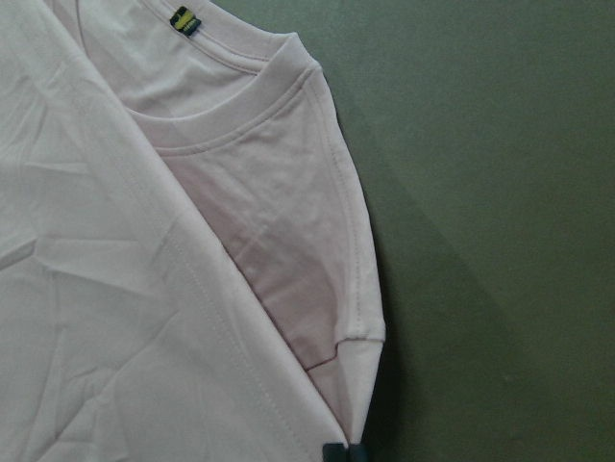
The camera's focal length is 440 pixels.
### Tell which is farther away: the surface at <272, 381> or the surface at <118, 344>.
The surface at <118, 344> is the farther one.

### Give the depth of the surface at <413, 179> relative to the camera. Report lengths in cm.
19.8 centimeters or so.

### Could you check if the surface at <555, 82> is closer to the camera than 9 centimeters? True or false?
false

### How far back from the lens is the surface at <127, 391>? Report lengths in cm.
The depth is 21.7 centimeters.

